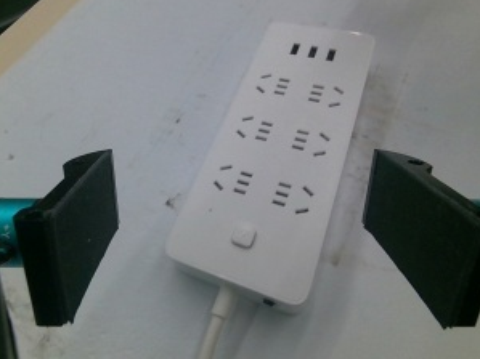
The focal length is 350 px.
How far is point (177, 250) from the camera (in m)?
0.203
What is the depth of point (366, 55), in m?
0.261
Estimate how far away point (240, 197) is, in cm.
21.5
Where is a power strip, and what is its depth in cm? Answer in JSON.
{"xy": [249, 231], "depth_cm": 20.2}
